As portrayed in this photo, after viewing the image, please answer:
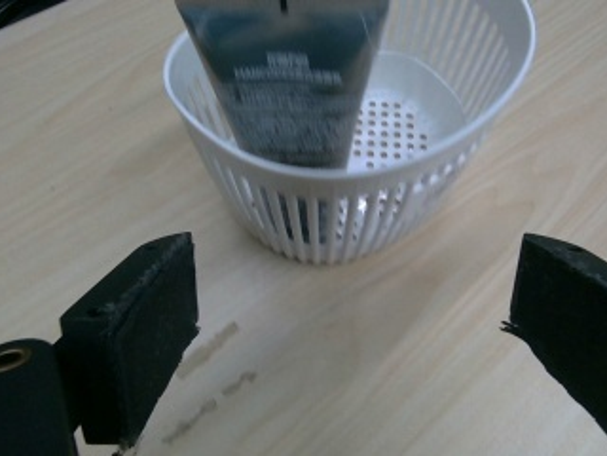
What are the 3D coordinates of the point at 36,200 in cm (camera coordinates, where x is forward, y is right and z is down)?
(26.1, -16.6, -1.7)

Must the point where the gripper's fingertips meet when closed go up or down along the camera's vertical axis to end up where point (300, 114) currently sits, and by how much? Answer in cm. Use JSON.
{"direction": "up", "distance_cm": 4.5}

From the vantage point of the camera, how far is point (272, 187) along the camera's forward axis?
155mm

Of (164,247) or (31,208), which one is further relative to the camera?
(31,208)

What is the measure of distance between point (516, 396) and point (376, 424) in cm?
7.2

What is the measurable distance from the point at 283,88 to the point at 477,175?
17.3cm

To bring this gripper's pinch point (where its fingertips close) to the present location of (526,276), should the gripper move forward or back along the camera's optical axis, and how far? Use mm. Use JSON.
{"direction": "back", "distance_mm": 23}

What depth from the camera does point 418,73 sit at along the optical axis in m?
0.26

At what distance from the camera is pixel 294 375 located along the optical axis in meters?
0.21

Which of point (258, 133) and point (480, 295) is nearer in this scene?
point (258, 133)

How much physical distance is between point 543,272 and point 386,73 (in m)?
0.22

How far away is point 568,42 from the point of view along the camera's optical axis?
0.30 metres

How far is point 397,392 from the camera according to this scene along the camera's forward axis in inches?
7.98

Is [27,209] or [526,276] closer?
[526,276]

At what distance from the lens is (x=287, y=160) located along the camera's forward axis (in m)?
0.16

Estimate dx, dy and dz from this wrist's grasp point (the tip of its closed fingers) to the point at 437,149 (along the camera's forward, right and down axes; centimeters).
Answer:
(3.3, 3.4, -3.6)

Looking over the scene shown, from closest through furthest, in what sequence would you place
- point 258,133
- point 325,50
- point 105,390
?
point 105,390
point 325,50
point 258,133

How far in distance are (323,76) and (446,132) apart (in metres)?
0.16

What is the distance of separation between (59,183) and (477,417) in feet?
0.91

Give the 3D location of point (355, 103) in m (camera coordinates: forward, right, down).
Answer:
(0.139, 0.018, -0.042)

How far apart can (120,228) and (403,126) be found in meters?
0.19

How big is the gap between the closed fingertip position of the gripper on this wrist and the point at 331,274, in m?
0.12

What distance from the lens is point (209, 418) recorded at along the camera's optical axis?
201mm

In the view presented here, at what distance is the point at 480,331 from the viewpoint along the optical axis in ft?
0.70

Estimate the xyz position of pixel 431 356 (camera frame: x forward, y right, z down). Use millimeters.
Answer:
(209, 66, 66)

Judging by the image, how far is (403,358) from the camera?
20.9 cm

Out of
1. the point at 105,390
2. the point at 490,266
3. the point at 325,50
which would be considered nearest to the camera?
the point at 105,390
